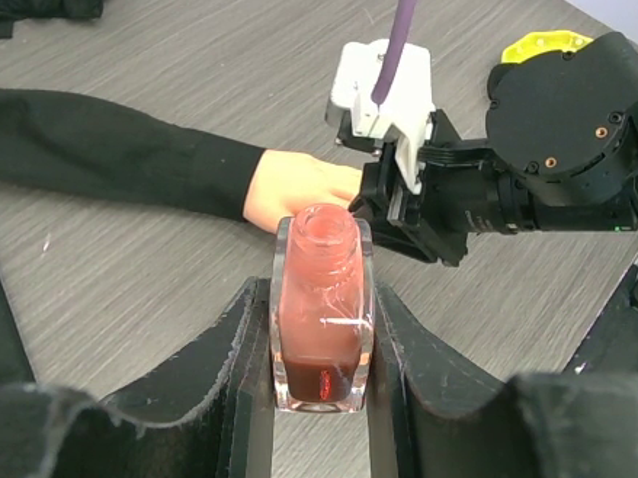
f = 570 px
State how much farther from the camera the spot at pixel (192, 314) is than the spot at pixel (6, 448). In millimetres, please.
413 millimetres, approximately.
From this vantage point, how far off is the spot at pixel (509, 28) in millimetres?
Looks like 676 millimetres.
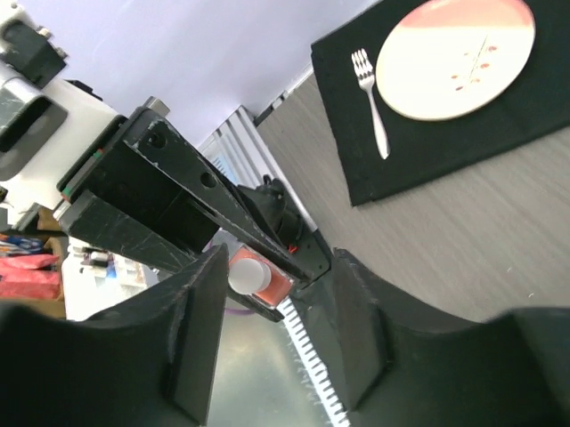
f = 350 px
State how much farther from the camera the spot at pixel (496, 263) is than the spot at pixel (144, 122). In millimetres, please.
250 millimetres, approximately.
From this vantage point, how far off is the spot at pixel (486, 38) in millimetres?
Looks like 476 millimetres.
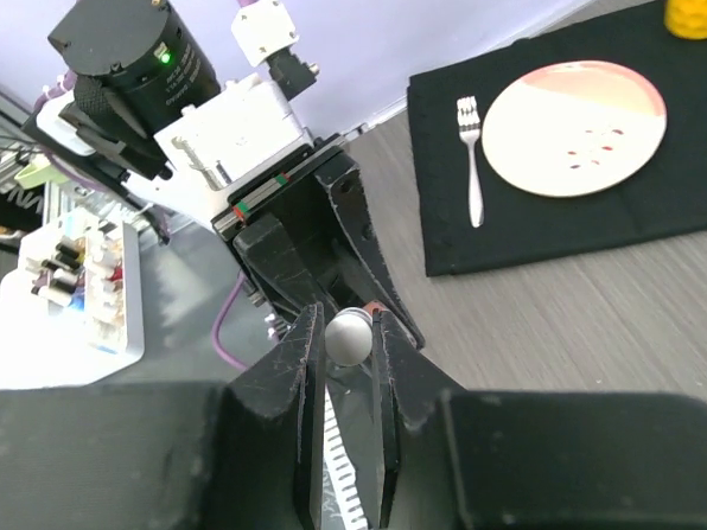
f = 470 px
State how much farther from the camera the spot at pixel (375, 218) is than the spot at pixel (148, 133). In millimetres, please.
404 millimetres, approximately.
From this vantage point, how far off is the spot at pixel (467, 209) in millimetres?
Looks like 584 millimetres.
